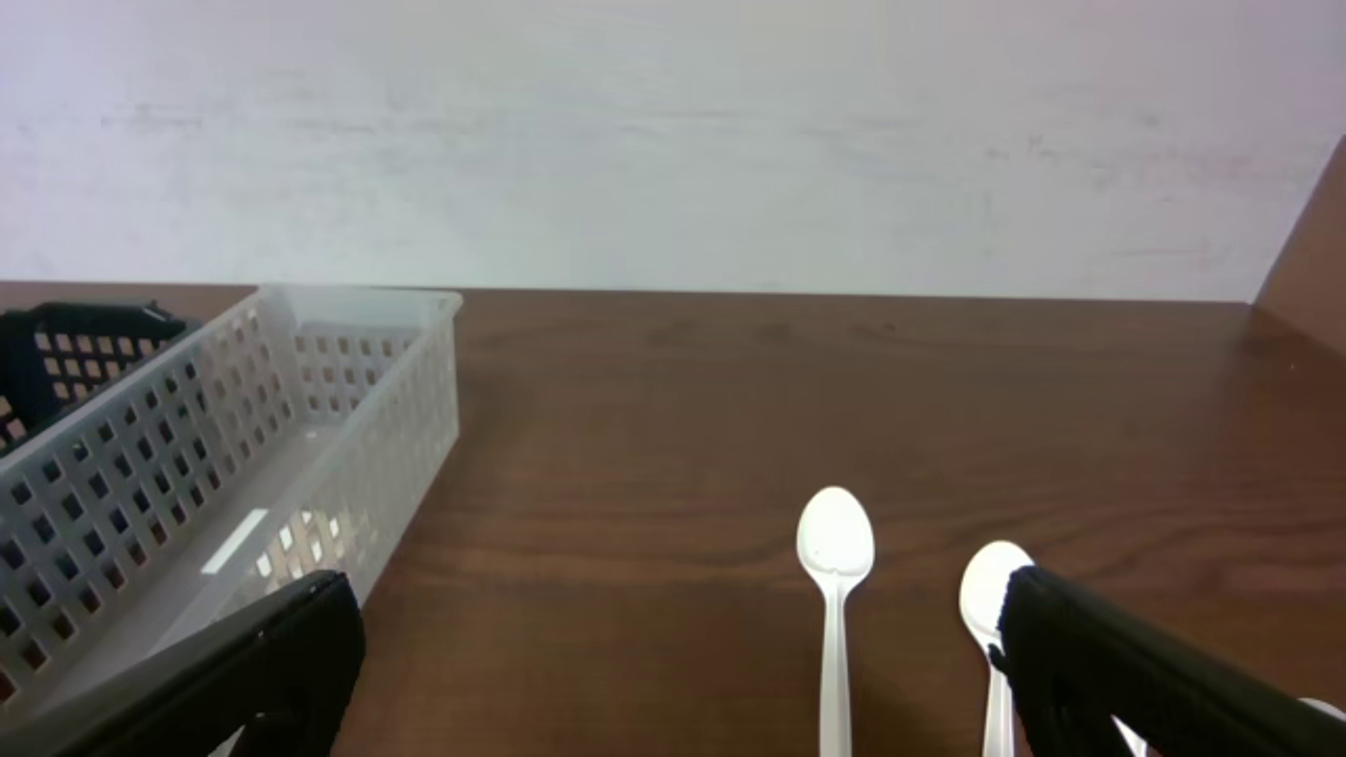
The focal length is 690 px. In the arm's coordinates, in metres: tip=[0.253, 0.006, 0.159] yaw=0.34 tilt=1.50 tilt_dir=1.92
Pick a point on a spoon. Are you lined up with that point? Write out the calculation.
Spoon: pixel (833, 539)
Spot straight below the gripper: below the image
Gap right in the image ≈ 0.082 m
Gap up in the image ≈ 0.198 m
Image right, in the arm's axes = (cos(yaw), sin(yaw)) = (cos(0.34), sin(0.34)) = (0.943, 0.333)
Image up, in the arm's axes = (-sin(yaw), cos(yaw)) = (-0.333, 0.943)
Move = gap right × image right + gap up × image up = 0.082 × (0.943, 0.333) + 0.198 × (-0.333, 0.943) = (0.011, 0.214) m
New position = tip + move = (0.253, 0.006) + (0.011, 0.214) = (0.264, 0.220) m
Distance to move = √(0.011² + 0.214²) = 0.214 m
Lined up (within 0.02 m)? 0.214 ≥ 0.02, so no
